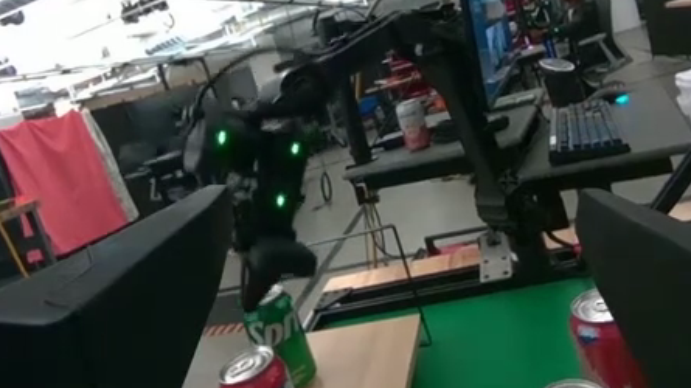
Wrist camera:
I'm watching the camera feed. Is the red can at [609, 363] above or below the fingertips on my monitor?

below

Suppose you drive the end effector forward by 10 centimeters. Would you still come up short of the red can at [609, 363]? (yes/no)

yes

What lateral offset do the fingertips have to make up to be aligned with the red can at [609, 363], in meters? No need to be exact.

right: 0.21 meters

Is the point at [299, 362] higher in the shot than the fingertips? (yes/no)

no

